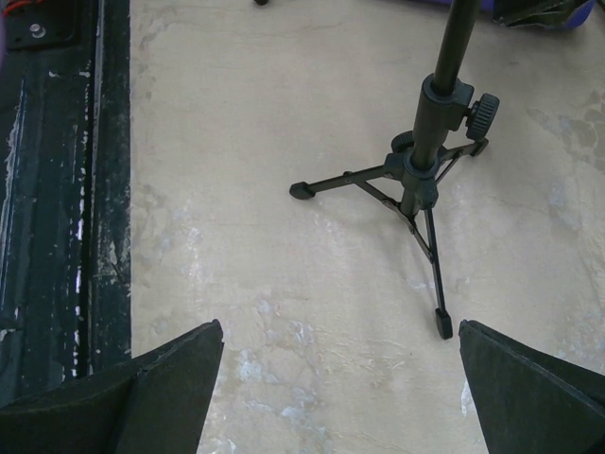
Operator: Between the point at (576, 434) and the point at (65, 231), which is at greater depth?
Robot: the point at (65, 231)
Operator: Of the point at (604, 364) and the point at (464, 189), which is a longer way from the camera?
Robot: the point at (464, 189)
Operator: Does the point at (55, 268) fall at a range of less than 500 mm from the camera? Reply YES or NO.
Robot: YES
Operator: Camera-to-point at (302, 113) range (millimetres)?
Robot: 385 mm
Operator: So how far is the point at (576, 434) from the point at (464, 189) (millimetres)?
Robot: 289 mm
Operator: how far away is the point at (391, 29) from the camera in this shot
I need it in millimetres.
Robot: 408 mm
